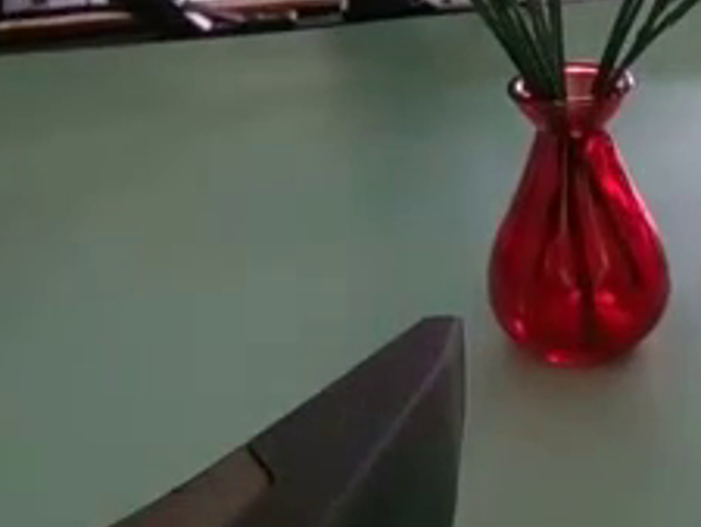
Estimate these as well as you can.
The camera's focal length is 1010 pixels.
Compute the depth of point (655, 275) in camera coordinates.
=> ~34.9 cm.
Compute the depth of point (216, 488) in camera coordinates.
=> ~7.3 cm.
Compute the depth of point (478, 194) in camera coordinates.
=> ~47.5 cm.
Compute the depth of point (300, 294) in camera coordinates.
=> ~42.1 cm.
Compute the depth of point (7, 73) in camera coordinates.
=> ~71.3 cm.
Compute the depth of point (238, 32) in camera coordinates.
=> ~73.4 cm.
